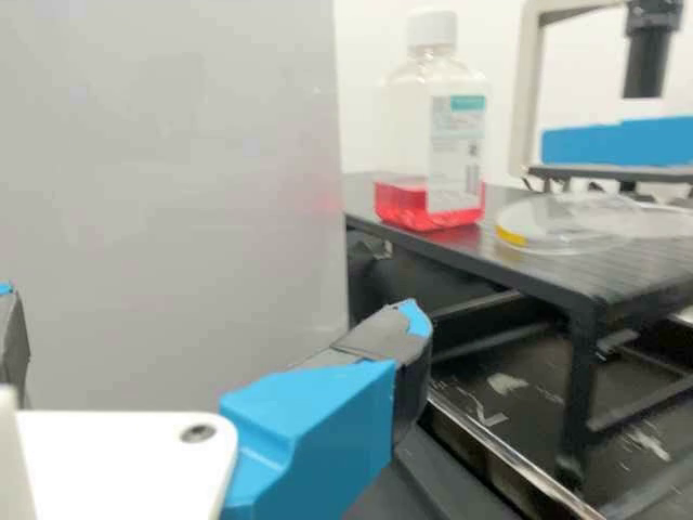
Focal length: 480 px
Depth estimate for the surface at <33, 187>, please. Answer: around 273 mm
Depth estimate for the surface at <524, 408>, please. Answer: around 436 mm
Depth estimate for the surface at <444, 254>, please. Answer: around 354 mm
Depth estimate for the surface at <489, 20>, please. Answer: around 1023 mm
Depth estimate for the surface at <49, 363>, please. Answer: around 294 mm
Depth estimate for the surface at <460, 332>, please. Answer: around 532 mm
